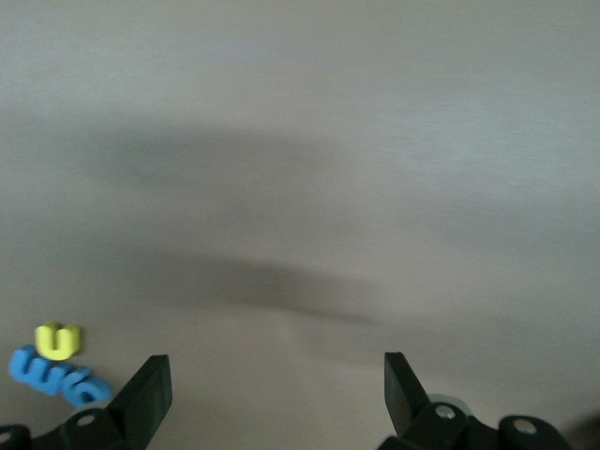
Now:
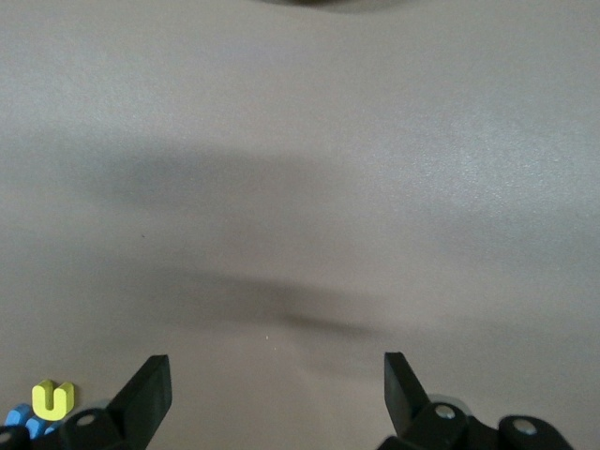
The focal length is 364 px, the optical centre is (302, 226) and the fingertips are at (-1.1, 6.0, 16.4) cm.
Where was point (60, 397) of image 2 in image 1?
[65, 338]
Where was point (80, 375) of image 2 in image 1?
[85, 318]
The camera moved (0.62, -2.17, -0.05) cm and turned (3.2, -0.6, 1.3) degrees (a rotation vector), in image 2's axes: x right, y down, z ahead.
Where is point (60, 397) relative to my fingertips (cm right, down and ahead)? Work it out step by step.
Match in image 1: (65, 338)
Lens distortion: small
Without the rotation = (65, 338) rotated by (-3.2, 0.6, -1.3) degrees = (69, 365)
Disparity in y = 365 - 397 = -32 px
Pixels from centre = 365 - 226 = 139 px
Depth = (focal length × move down - pixels from centre × move ahead) / disparity = (364 × (-2.17) - 139 × (-0.05)) / (-32) = (-789.88 - (-6.95)) / (-32) = -782.93 / (-32) = 24.5 cm
Right of the camera ≈ -16.5 cm
Down from the camera ≈ 11.6 cm
Offset = (right, down, depth) - fingertips = (-16.5, 11.6, 24.5) - (-1.1, 6.0, 16.4) = (-15.4, 5.6, 8.1) cm
Between the fingers? no
